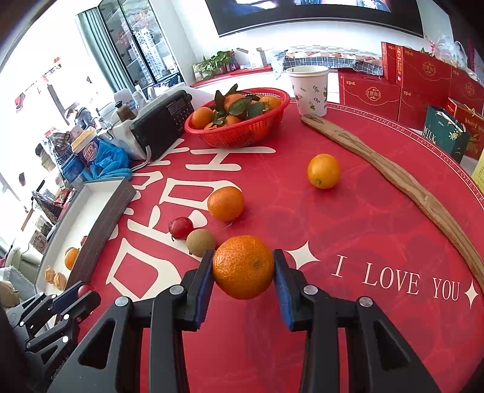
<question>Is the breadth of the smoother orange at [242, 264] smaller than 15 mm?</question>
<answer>nope</answer>
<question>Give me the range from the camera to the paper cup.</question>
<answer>219 mm</answer>
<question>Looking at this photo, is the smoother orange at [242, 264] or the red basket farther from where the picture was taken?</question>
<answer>the red basket</answer>
